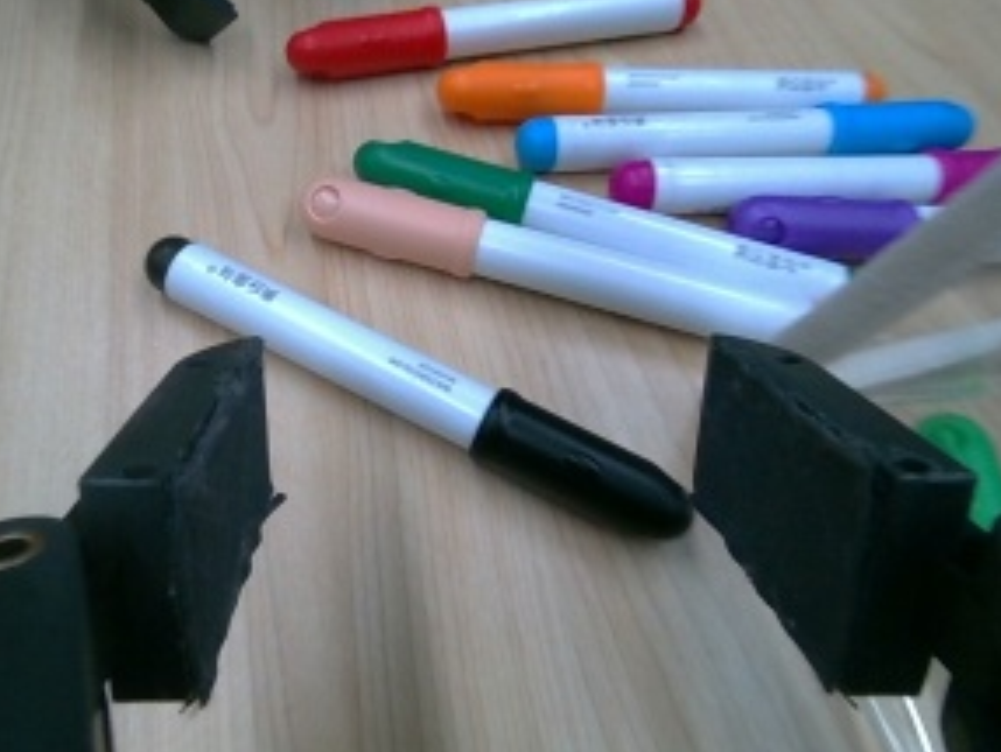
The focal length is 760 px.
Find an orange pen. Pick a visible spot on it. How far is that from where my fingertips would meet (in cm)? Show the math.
Where the fingertips would meet: pixel (478, 381), depth: about 11.2 cm
Orange pen: pixel (495, 92), depth: about 21.6 cm
Ahead = object depth - fingertip depth = 21.6 - 11.2 = 10.4 cm
Right of the fingertips: about 1.3 cm
Down from the fingertips: about -7.6 cm
Distance = sqrt(ahead^2 + right^2 + down^2) = sqrt(10.4^2 + 1.3^2 + (-7.6)^2) = 12.9 cm
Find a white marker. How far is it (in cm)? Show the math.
Position in the image: (516, 435)
Edge pixels: (148, 253), (687, 522)
Apparent size = sqrt((687 - 148)^2 + (522 - 253)^2) = 602 px
Physical size: about 13.6 cm
Depth = focal length * physical size / apparent size = 760 * 13.6 / 602 = 17.2 cm
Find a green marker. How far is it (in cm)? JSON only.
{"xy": [768, 274], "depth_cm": 18.5}
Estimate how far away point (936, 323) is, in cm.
19.8
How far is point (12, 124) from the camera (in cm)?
21.7
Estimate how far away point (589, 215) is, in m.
0.19
